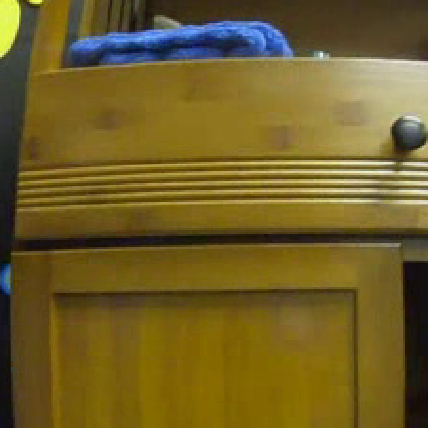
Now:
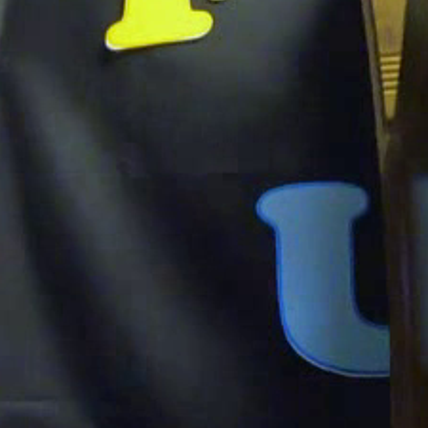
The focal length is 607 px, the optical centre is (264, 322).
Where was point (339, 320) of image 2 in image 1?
hidden
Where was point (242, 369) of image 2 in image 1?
out of view
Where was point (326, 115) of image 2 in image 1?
hidden
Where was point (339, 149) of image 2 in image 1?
hidden
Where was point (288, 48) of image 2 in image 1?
hidden
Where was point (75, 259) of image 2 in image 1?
out of view
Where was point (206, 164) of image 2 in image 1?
out of view
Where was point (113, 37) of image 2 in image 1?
out of view
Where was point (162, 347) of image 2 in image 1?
out of view
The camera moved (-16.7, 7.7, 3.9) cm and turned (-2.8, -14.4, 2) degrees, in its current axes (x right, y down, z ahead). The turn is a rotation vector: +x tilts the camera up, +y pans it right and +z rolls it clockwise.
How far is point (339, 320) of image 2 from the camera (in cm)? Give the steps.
In image 1: hidden, so can't triangulate
Estimated depth ≈ 85.3 cm
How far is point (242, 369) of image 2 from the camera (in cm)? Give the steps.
In image 1: out of view, so can't triangulate
Estimated depth ≈ 88.6 cm
